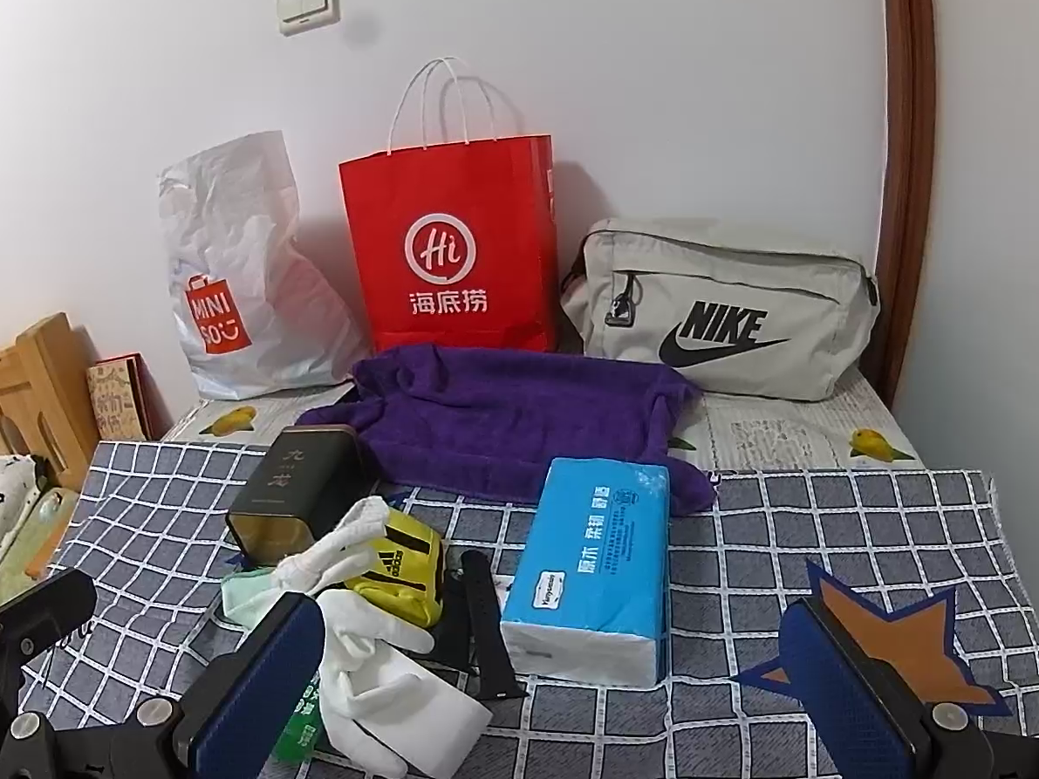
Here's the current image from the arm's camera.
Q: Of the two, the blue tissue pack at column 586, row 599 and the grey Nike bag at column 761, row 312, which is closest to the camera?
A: blue tissue pack
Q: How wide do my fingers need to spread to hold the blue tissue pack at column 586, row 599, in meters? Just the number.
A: 0.090
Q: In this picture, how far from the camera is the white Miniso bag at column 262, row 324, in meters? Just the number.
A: 0.550
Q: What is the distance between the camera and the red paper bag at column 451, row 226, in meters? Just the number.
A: 0.558
